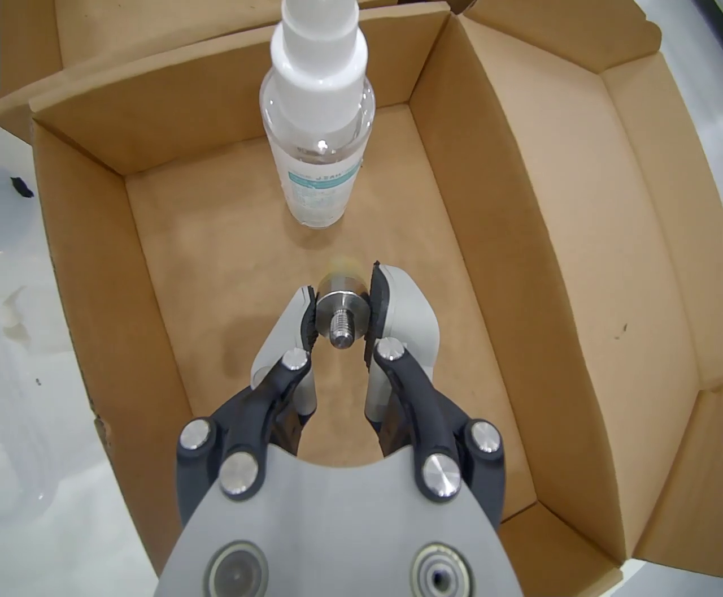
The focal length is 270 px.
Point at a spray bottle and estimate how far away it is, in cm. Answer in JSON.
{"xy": [317, 94], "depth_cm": 7.1}
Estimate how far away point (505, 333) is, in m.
0.174
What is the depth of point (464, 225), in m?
0.180
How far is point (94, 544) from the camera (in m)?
0.150
